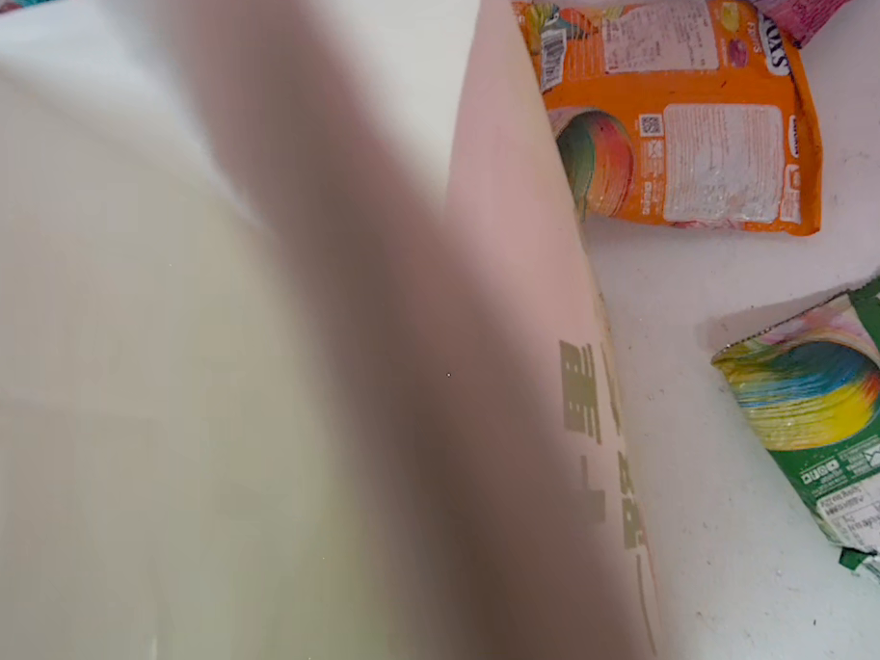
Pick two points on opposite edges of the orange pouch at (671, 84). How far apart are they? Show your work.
Real size ≈ 11.9 cm
Endpoints: (667, 0), (678, 225)
Size in pixels = √((678 − 667)² + (225 − 0)²) = 225 px
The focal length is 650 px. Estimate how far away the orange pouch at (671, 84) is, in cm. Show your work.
Distance from the camera = focal length × real size / size in pixels = 650 × 11.9 / 225 = 34.4 cm
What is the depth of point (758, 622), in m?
0.312
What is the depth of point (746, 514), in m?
0.323
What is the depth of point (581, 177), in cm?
33.4
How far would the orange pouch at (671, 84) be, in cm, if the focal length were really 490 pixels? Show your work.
Distance from the camera = focal length × real size / size in pixels = 490 × 11.9 / 225 = 25.9 cm
